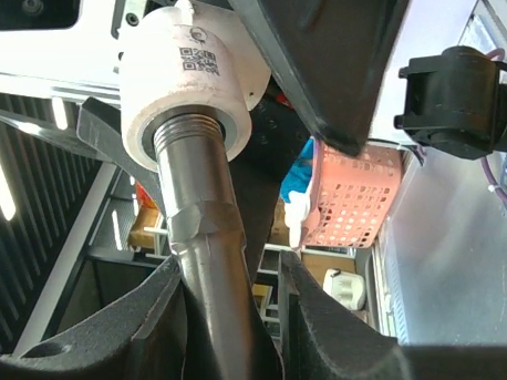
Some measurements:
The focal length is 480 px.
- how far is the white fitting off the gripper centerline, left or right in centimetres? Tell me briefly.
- Should be 1.2 centimetres to the left.
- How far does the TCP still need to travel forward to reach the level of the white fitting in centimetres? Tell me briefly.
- Around 3.3 centimetres forward.
